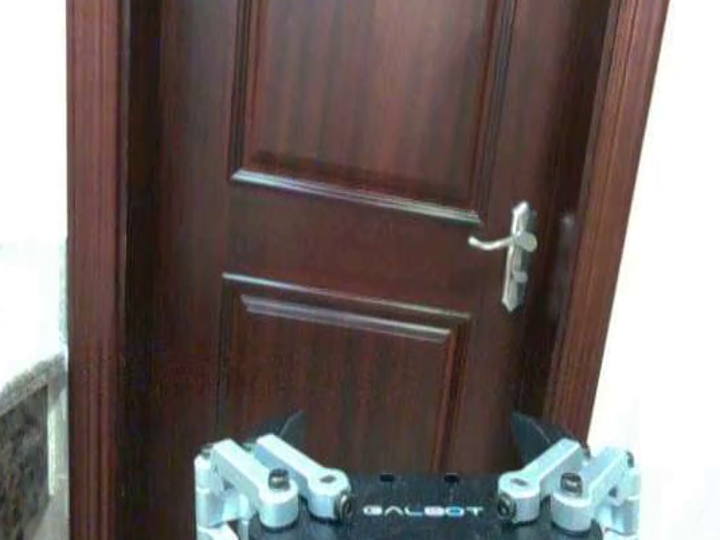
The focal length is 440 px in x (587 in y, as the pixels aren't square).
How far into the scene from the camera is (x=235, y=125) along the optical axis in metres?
0.78

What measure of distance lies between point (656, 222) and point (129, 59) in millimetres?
867

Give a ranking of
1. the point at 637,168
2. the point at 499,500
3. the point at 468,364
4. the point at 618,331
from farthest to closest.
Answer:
1. the point at 468,364
2. the point at 618,331
3. the point at 637,168
4. the point at 499,500

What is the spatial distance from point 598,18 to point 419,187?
355 millimetres

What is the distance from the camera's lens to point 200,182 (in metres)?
0.80

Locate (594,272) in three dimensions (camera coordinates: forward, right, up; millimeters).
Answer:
(684, 377, -3)

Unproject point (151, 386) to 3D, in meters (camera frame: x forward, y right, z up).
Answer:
(0.847, -0.389, -0.164)

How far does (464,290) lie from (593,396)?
25.7 centimetres

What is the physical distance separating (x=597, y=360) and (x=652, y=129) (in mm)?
298

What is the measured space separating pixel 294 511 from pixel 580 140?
0.73 m

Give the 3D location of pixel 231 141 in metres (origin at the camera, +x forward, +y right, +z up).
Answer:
(0.787, -0.222, 0.167)

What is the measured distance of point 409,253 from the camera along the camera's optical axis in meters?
0.81

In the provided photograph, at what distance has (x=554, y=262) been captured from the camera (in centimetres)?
76.0

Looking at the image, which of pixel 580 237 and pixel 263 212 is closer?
pixel 580 237

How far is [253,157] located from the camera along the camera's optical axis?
79.1 cm

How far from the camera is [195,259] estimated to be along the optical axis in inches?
32.31

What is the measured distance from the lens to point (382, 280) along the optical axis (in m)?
0.82

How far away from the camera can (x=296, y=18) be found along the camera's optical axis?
2.476ft

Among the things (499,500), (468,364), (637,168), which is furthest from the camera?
(468,364)

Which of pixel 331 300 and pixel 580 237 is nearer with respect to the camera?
pixel 580 237

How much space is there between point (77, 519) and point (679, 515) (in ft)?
3.56

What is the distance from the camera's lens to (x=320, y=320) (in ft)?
2.73
